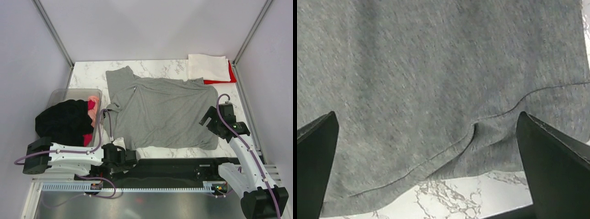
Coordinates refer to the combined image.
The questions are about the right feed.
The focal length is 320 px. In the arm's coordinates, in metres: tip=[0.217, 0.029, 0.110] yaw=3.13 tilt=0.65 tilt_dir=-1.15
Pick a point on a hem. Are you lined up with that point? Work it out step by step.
Hem: pixel (417, 172)
Going straight down, the gripper lands at: (467, 69)
Offset right in the image ≈ -0.042 m
Offset up in the image ≈ -0.097 m
Image right, in the arm's axes = (cos(yaw), sin(yaw)) = (cos(3.13), sin(3.13)) = (-1.000, 0.012)
Image up, in the arm's axes = (-sin(yaw), cos(yaw)) = (-0.012, -1.000)
Move = offset right × image right + offset up × image up = -0.042 × (-1.000, 0.012) + (-0.097) × (-0.012, -1.000) = (0.043, 0.096) m
New position = tip + move = (0.217, 0.029) + (0.043, 0.096) = (0.260, 0.125) m
Distance to move = √(0.043² + 0.096²) = 0.105 m
Lined up (within 0.02 m)? 0.105 ≥ 0.02, so no
